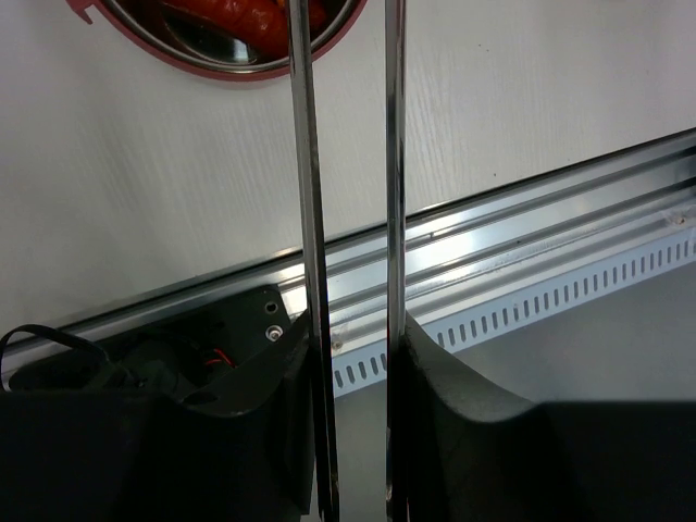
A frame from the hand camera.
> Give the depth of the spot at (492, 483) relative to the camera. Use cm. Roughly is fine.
4 cm
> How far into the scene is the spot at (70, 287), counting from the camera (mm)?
296 mm
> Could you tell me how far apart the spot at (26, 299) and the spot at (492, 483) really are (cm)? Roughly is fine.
35 cm
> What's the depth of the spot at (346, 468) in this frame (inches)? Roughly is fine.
16 in
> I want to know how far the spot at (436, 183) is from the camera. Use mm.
341 mm
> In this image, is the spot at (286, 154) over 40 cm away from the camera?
no
